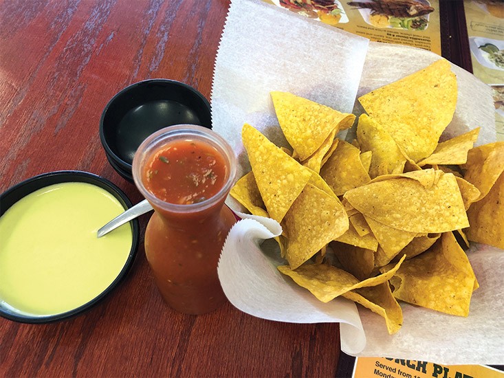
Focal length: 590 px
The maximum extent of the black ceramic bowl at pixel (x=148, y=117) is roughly 3.9 inches.
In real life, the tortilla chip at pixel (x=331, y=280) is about 3.2 inches long.
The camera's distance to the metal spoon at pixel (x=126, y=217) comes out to 18.6 inches.
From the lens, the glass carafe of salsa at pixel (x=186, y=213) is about 14.6 inches away.
